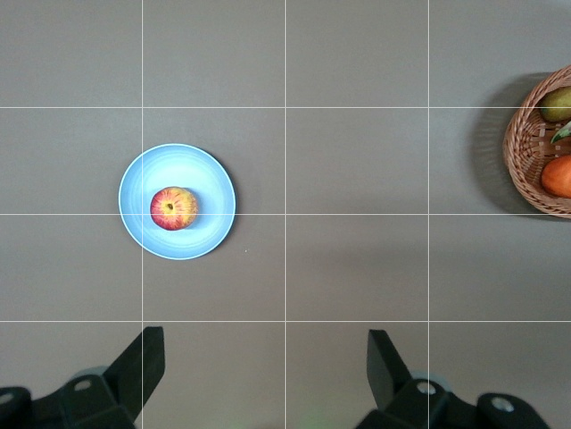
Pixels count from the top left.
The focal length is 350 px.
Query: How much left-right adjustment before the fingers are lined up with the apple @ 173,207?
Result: left by 6.8 inches
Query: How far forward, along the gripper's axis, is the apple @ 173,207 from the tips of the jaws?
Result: 15.4 inches
